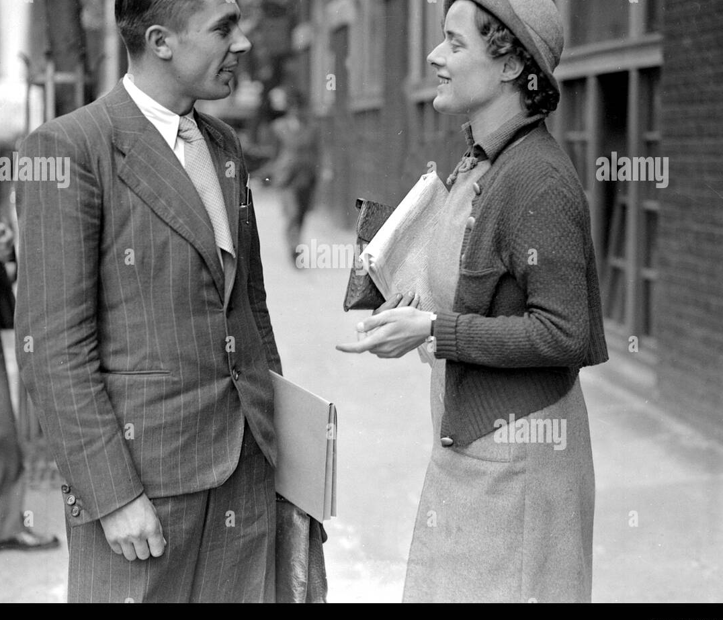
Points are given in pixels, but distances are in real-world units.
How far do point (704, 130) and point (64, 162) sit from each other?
487 centimetres

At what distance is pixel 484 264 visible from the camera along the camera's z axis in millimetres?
2574

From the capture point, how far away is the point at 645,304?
25.7ft

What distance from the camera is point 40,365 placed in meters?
2.52

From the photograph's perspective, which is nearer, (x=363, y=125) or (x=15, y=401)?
(x=15, y=401)

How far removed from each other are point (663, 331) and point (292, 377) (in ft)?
8.28

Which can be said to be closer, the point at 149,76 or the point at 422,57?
the point at 149,76

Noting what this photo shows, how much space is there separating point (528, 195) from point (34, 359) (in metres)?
1.12

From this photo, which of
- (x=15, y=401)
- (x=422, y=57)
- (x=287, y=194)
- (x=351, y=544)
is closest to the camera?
(x=351, y=544)

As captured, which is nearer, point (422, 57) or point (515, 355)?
point (515, 355)

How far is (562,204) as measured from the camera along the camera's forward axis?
98.7 inches

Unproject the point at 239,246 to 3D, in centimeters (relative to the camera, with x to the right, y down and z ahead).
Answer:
(-29, -15, 284)

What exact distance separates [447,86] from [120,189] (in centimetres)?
77

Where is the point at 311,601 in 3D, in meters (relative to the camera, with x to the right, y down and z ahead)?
(-0.13, 0.76, 3.08)

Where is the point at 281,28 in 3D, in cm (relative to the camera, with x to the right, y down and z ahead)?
(-168, -596, 2482)

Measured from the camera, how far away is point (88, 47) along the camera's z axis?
6122 mm

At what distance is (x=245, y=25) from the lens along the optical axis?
19.3 m

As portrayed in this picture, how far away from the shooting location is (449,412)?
8.90ft

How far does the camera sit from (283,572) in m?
3.06

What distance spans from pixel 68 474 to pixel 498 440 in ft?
3.12

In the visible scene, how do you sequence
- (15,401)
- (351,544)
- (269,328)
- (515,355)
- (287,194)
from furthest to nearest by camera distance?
(287,194), (15,401), (351,544), (269,328), (515,355)

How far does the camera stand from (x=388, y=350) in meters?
2.60

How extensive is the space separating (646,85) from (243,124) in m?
40.0
